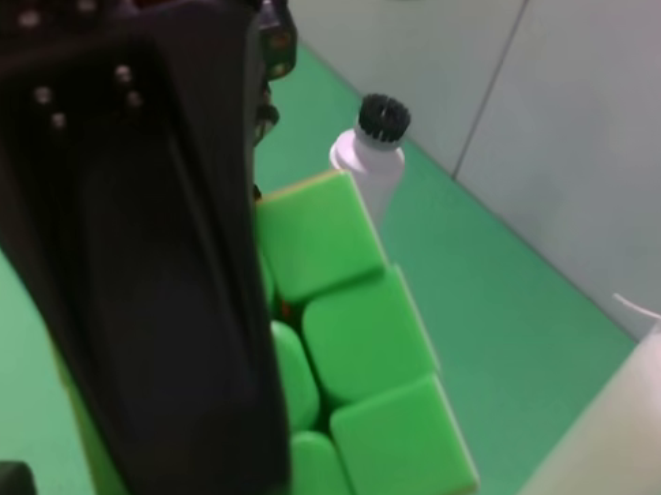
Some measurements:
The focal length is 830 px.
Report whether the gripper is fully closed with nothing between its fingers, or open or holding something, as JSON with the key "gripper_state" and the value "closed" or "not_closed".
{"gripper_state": "not_closed"}
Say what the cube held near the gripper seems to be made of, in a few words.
Glossy plastic
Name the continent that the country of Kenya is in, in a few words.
Africa
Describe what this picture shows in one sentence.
A black gripper finger is in front of a puzzle cube with bright green pieces, with a white bottle with a black cap standing on a green surface behind it.
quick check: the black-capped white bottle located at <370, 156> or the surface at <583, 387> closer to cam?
The black-capped white bottle located at <370, 156>.
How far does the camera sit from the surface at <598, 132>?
Approximately 54.0 cm.
